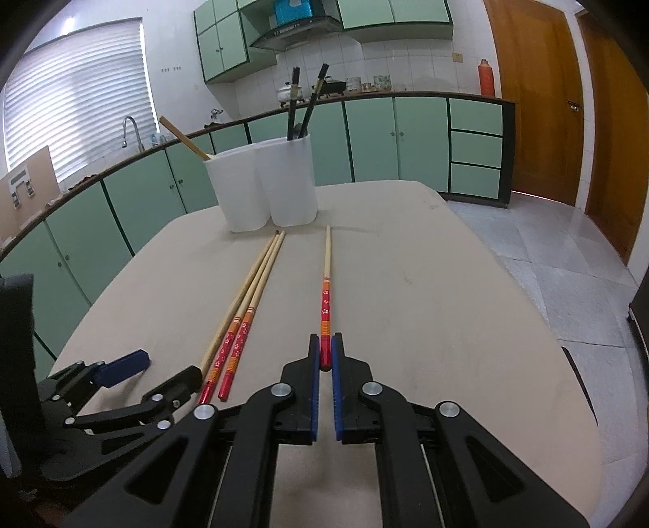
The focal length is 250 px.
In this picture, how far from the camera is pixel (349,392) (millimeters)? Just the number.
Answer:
78
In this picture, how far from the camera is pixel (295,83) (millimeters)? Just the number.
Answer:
203
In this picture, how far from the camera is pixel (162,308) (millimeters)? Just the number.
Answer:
240
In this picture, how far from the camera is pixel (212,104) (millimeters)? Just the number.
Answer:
2000
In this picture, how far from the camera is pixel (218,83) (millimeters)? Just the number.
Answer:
1953
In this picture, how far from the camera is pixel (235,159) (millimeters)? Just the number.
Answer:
288
